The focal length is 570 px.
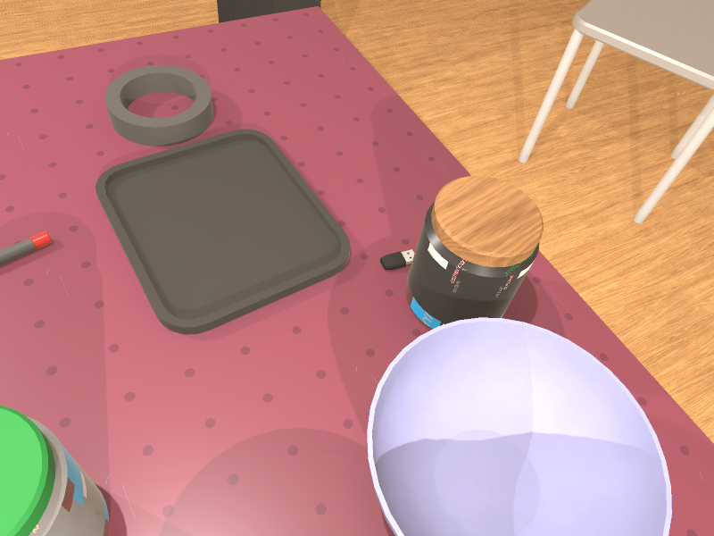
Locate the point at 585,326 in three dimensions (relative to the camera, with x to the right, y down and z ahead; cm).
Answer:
(19.6, 5.0, 48.7)

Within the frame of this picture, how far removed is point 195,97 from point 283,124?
100mm

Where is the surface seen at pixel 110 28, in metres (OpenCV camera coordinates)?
(-0.857, -0.832, 1.964)

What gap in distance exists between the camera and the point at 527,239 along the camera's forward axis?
1.292 feet

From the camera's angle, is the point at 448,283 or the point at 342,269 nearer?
the point at 448,283

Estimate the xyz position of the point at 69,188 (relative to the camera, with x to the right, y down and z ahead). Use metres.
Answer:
(-0.265, -0.073, 0.520)

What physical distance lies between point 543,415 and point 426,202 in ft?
0.777

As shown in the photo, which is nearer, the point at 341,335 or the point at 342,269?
the point at 341,335

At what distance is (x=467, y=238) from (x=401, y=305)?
0.368 ft

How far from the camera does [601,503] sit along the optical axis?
0.370m

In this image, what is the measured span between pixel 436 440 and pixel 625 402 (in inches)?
5.06

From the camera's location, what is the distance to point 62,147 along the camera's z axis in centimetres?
55.2

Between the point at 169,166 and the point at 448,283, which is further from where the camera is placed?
the point at 169,166

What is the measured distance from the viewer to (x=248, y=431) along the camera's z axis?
399mm

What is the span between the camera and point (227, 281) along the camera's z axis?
47.2 centimetres

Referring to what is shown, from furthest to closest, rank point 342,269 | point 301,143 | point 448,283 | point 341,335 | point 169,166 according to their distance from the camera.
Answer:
point 301,143 → point 169,166 → point 342,269 → point 341,335 → point 448,283

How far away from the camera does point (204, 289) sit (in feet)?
1.524

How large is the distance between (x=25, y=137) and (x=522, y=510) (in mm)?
554

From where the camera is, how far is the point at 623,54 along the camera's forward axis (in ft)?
7.318

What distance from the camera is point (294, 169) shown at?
0.553m

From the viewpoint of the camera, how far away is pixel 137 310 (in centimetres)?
44.9

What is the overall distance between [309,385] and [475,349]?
0.414 feet

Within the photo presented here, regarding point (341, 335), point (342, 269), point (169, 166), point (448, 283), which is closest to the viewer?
point (448, 283)
